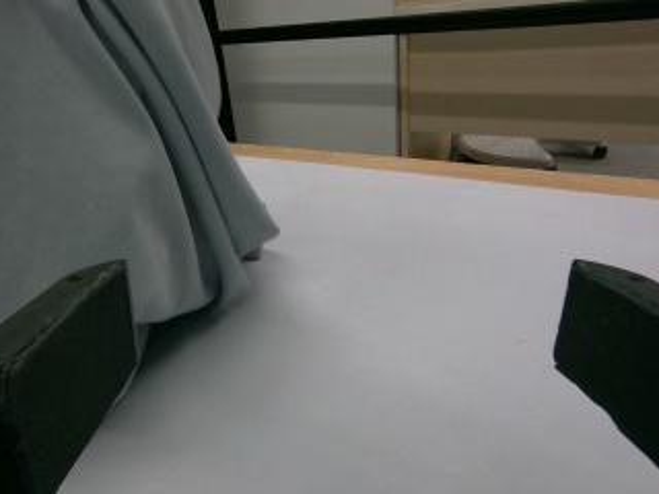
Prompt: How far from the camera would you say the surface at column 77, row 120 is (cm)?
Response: About 20 centimetres from the camera.

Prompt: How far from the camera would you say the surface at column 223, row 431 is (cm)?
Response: About 22 centimetres from the camera.

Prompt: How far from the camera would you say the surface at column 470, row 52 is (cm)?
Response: About 139 centimetres from the camera.

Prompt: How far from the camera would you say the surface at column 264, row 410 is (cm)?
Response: About 23 centimetres from the camera.

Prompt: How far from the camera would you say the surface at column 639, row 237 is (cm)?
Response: About 34 centimetres from the camera.

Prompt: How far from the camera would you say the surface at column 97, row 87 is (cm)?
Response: About 21 centimetres from the camera.

